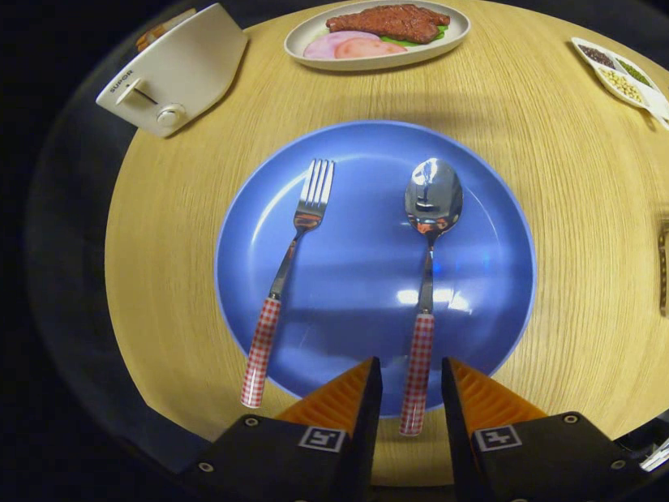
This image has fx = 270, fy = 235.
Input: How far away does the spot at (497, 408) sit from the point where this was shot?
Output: Maybe 7.1 cm.
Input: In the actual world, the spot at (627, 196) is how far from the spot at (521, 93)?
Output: Somewhere around 14.2 cm.
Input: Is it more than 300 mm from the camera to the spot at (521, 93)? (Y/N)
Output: N
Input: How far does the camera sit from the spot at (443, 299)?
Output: The spot at (443, 299) sits about 15.4 cm away.
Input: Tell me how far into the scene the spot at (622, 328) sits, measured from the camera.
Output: It's roughly 10.6 cm from the lens.
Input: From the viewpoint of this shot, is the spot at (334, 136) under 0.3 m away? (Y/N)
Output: Y
